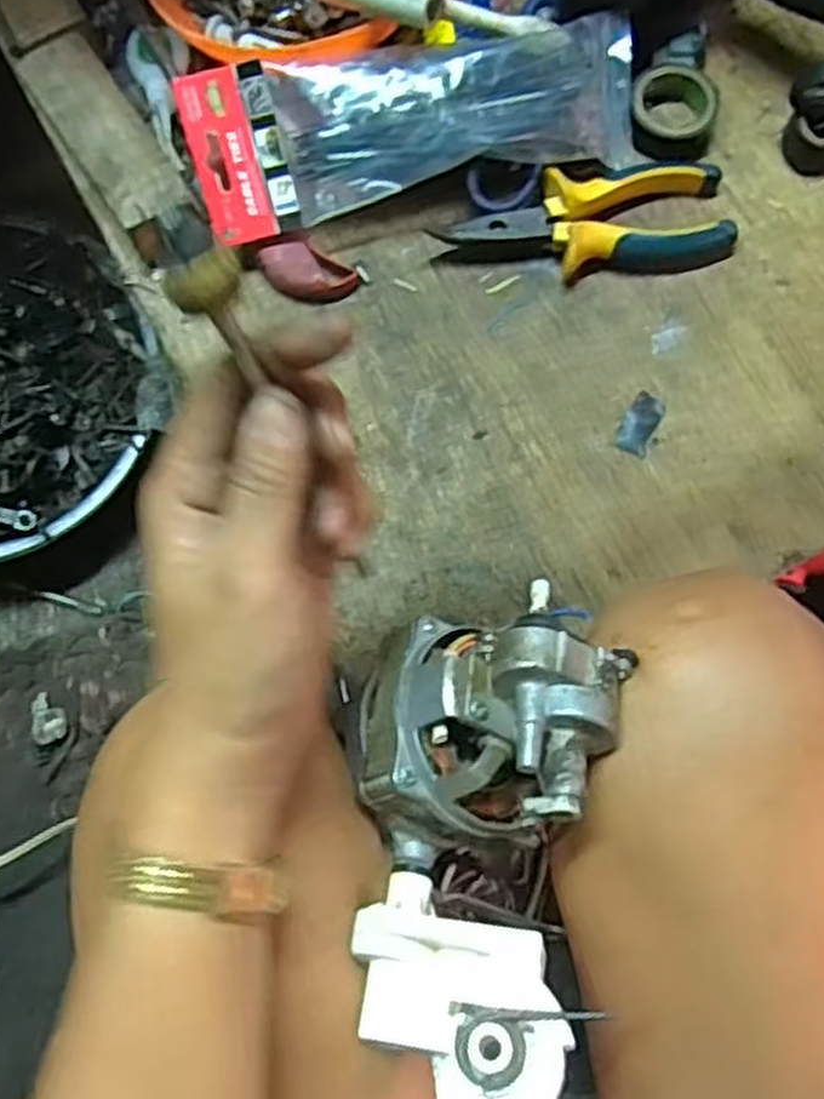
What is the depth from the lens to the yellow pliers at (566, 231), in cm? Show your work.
Edge pixels: (429, 235), (737, 225)
Physical size across the view ≈ 16.1 cm
Size in pixels = √((737 − 429)² + (235 − 225)²) = 308 px
Focal length ≈ 910 px
Depth = focal length × physical size ÷ size in pixels = 910 × 16.1 ÷ 308 = 47.6 cm
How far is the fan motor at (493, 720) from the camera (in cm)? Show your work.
Edge pixels: (534, 579), (532, 849)
Physical size across the view ≈ 10.0 cm
Size in pixels = √((534 − 532)² + (849 − 579)²) = 270 px
Depth = focal length × physical size ÷ size in pixels = 910 × 10.0 ÷ 270 = 33.7 cm
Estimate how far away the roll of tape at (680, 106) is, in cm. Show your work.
Edge pixels: (675, 63), (675, 160)
Physical size across the view ≈ 5.2 cm
Size in pixels = 160 − 63 = 97 px
Depth = focal length × physical size ÷ size in pixels = 910 × 5.2 ÷ 97 = 48.8 cm
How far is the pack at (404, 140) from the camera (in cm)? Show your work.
Edge pixels: (191, 161), (628, 71)
Physical size across the view ≈ 22.4 cm
Size in pixels = √((628 − 191)² + (161 − 71)²) = 446 px
Depth = focal length × physical size ÷ size in pixels = 910 × 22.4 ÷ 446 = 45.7 cm
